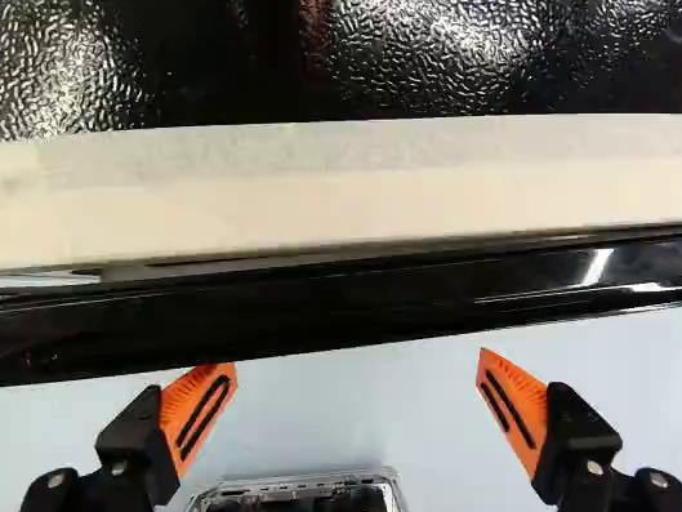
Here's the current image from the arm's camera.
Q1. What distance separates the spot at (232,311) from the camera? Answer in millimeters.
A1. Looks like 140 millimeters.

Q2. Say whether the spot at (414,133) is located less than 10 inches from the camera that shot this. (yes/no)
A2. Yes.

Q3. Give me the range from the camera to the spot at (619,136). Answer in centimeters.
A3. 14.1 centimeters, roughly.

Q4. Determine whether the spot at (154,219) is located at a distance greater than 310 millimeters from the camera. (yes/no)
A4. No.

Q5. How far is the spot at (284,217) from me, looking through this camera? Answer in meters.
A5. 0.132 meters or so.

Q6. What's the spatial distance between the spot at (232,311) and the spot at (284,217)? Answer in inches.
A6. ~1.9 inches

